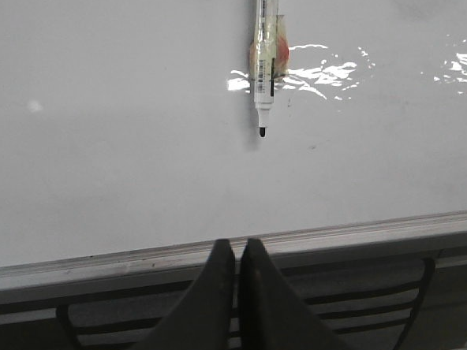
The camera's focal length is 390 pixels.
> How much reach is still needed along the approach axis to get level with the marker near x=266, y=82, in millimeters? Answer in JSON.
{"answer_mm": 184}
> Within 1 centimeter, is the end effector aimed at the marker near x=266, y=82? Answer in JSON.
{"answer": false}
